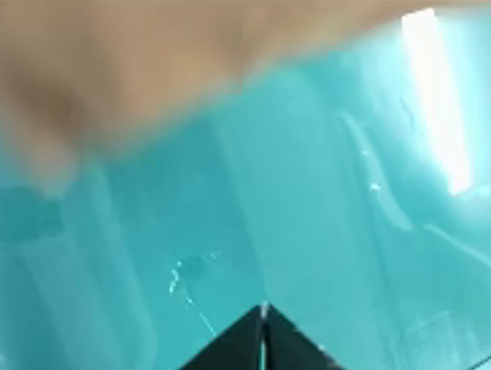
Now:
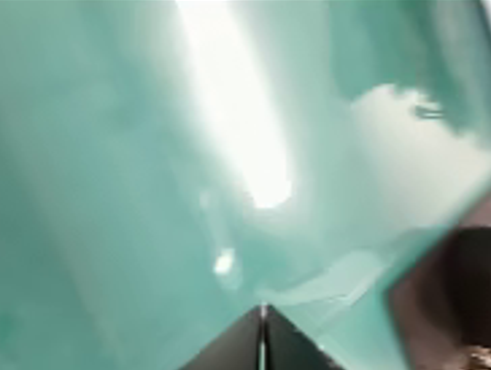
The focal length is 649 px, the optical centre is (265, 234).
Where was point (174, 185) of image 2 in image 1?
[406, 157]
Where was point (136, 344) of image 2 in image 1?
[346, 310]
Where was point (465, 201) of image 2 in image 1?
out of view
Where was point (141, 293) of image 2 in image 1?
[359, 260]
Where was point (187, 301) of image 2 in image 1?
[402, 276]
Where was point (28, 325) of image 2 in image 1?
[252, 273]
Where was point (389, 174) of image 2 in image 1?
out of view
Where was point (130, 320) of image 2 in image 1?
[345, 285]
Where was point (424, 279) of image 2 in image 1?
out of view
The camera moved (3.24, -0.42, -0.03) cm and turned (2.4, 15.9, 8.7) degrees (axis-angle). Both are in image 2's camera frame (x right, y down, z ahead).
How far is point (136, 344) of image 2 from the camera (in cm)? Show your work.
Same point in image 1: (346, 310)
Lens distortion: small
Without the rotation = (346, 310) rotated by (-2.4, -15.9, -8.7) degrees = (178, 338)
Shift in x = 178 - 136 = 42 px
Pixels from centre = 178 - 265 = -87 px
Depth = (focal length * move right - pixels from centre * move ahead) / shift = (649 * 3.24 - (-87) * (-0.03)) / 42 = (2102.76 - 2.61) / 42 = 2100.15 / 42 = 50.0 cm
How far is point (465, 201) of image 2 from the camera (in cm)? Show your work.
Same point in image 1: out of view, so can't triangulate
Estimated depth ≈ 80.1 cm
